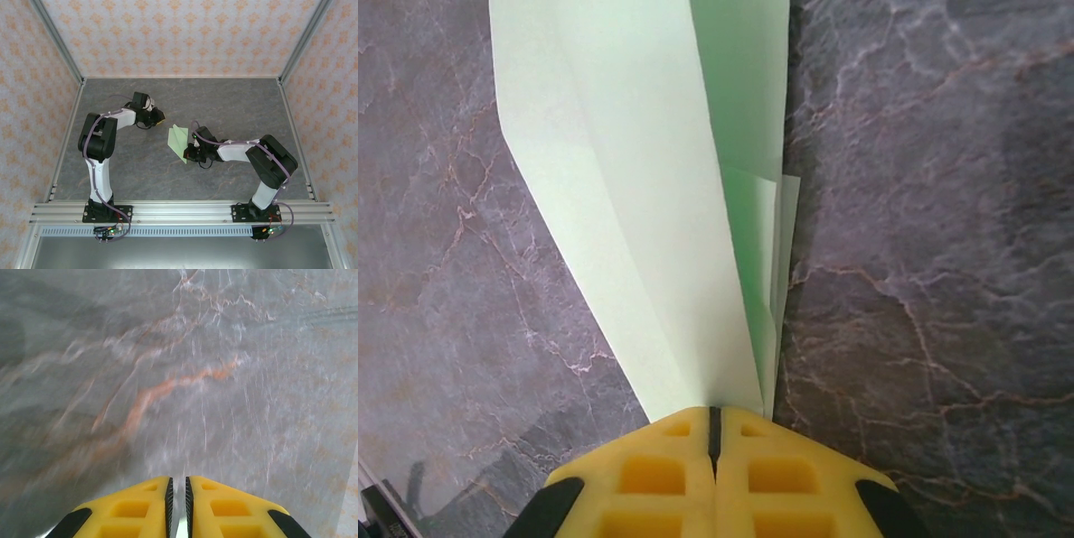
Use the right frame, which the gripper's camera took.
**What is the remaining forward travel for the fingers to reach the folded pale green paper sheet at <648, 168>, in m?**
roughly 0.019 m

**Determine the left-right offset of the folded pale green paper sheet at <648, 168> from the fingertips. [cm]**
left: 1.5 cm

